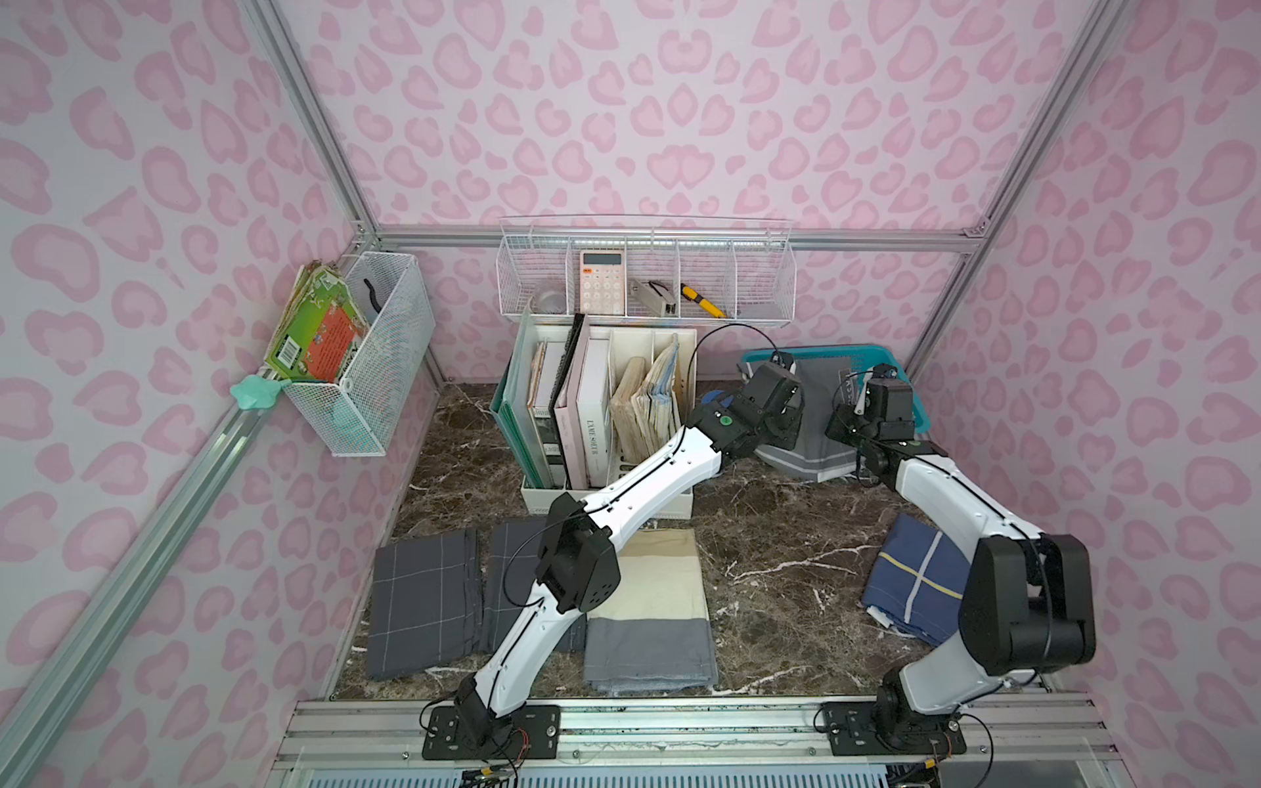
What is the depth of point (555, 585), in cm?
59.7
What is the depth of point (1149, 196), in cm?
68.0
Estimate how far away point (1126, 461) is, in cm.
72.4
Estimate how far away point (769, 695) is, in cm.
78.4
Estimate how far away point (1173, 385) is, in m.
0.659
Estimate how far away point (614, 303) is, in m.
0.972
